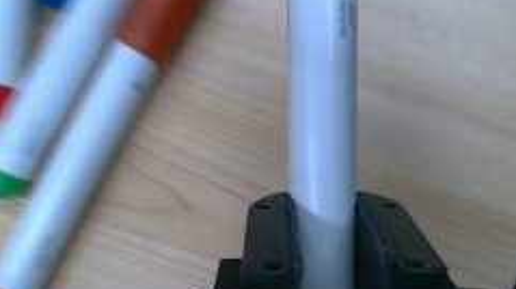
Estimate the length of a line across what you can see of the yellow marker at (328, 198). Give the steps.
Real size: about 1.2 cm
Endpoints: (294, 198), (352, 198)
Size in pixels = 352 - 294 = 58 px
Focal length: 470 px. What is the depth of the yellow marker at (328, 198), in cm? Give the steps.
Depth = focal length * real size / size in pixels = 470 * 1.2 / 58 = 9.7 cm
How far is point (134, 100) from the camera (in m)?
0.14
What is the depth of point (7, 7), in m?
0.14
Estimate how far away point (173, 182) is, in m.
0.15
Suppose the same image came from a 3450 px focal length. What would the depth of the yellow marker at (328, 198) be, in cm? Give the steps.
Depth = focal length * real size / size in pixels = 3450 * 1.2 / 58 = 71.4 cm
